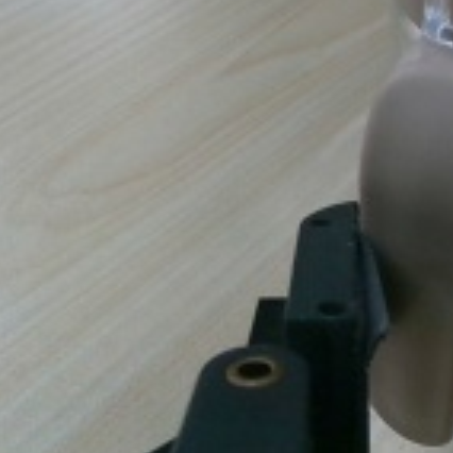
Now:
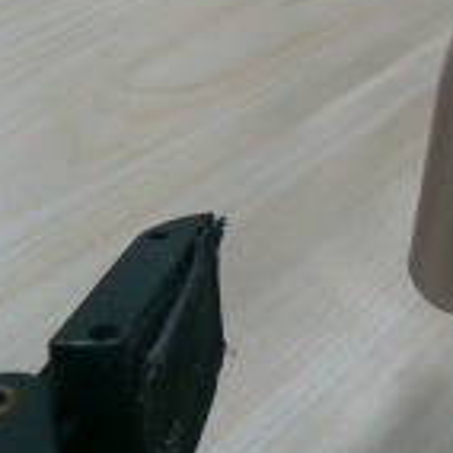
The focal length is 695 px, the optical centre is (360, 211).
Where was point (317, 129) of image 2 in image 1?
[261, 217]
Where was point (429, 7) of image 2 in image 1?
[378, 64]
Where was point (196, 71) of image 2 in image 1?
[123, 165]
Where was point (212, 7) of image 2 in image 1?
[140, 91]
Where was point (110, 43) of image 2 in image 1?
[28, 143]
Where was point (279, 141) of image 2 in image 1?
[218, 237]
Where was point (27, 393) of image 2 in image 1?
on the gripper
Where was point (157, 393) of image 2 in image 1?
on the gripper
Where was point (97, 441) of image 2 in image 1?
on the gripper
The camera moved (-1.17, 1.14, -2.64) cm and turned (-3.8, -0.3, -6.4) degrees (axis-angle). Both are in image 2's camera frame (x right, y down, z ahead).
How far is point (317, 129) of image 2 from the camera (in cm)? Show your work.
Match in image 1: (261, 217)
Lens distortion: small
Without the rotation = (261, 217) rotated by (3.8, 0.3, 6.4) degrees = (267, 160)
Shift in x = 267 − 317 = -50 px
Pixels from centre = 267 − 360 = -93 px
Depth = (focal length × move right − pixels from centre × move ahead) ÷ shift = (695 × (-1.17) − (-93) × (-2.64)) ÷ (-50) = (-813.15 − 245.52) ÷ (-50) = -1058.67 ÷ (-50) = 21.2 cm
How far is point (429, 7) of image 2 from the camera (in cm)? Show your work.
Match in image 1: (378, 64)
Lens distortion: small
Without the rotation = (378, 64) rotated by (3.8, 0.3, 6.4) degrees = (401, 18)
Shift in x = 401 − 429 = -28 px
Pixels from centre = 401 − 360 = 41 px
Depth = (focal length × move right − pixels from centre × move ahead) ÷ shift = (695 × (-1.17) − 41 × (-2.64)) ÷ (-28) = (-813.15 − (-108.24)) ÷ (-28) = -704.91 ÷ (-28) = 25.2 cm
